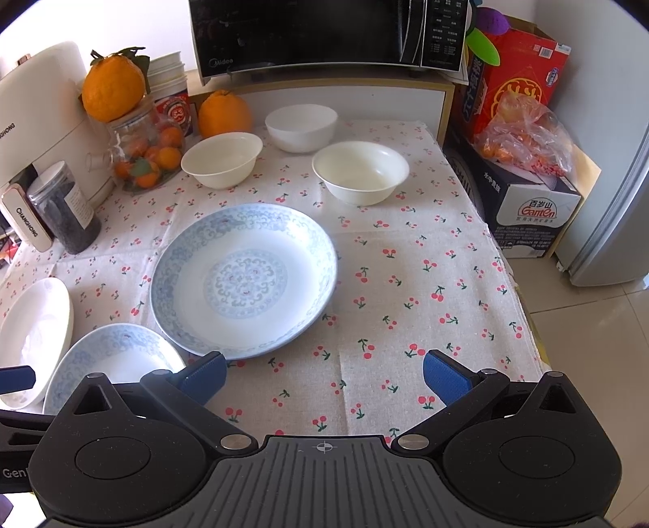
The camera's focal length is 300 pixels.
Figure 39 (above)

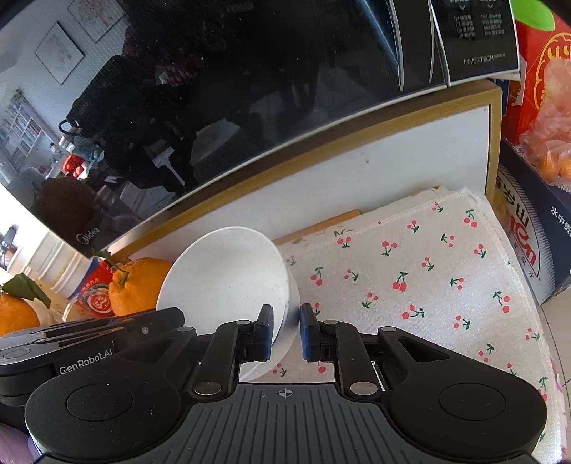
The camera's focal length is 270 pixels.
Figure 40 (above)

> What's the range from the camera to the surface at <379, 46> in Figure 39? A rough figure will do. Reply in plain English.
I'd estimate 36 centimetres.
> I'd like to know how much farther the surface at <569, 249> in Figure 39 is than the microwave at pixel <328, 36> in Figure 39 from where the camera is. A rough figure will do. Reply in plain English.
25 centimetres farther.
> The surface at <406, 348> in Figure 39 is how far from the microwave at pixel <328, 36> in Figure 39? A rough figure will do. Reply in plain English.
Roughly 44 centimetres.
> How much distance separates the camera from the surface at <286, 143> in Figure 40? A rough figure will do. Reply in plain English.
Depth: 16 centimetres.
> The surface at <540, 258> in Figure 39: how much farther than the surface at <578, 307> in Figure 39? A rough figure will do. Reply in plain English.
About 10 centimetres further away.
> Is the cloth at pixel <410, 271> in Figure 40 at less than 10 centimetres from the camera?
no
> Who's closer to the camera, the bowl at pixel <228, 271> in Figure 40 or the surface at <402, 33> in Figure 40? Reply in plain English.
The surface at <402, 33> in Figure 40 sits closer.
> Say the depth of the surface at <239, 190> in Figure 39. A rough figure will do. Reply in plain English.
37 centimetres.
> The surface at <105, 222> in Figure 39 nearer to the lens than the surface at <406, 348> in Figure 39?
no
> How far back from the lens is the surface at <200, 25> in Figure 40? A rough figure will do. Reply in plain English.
The camera is 10 centimetres from the surface at <200, 25> in Figure 40.
